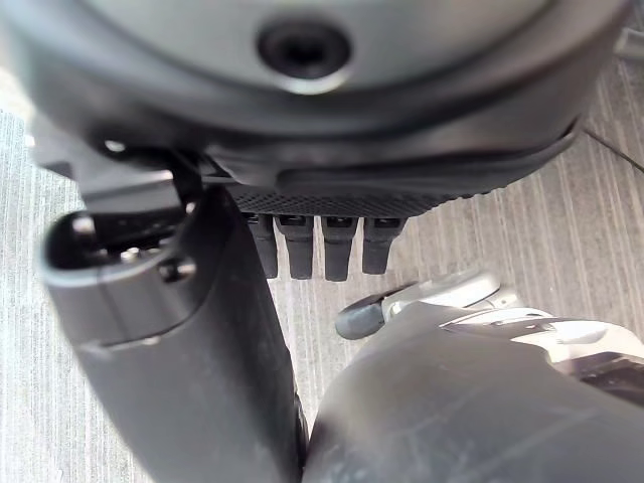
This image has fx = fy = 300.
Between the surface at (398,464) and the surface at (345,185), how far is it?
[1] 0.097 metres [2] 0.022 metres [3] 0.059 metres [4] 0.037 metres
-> 3
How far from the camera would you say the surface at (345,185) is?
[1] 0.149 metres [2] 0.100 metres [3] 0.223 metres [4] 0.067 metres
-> 4
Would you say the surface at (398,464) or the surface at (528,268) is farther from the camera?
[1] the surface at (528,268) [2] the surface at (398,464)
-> 1
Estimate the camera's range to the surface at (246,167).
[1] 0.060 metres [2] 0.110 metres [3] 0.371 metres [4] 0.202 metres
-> 1
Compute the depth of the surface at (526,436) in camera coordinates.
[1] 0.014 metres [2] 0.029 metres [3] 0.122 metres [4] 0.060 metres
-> 4
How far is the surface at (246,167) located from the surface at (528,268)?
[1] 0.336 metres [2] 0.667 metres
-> 2
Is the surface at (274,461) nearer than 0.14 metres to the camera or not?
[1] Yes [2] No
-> 1
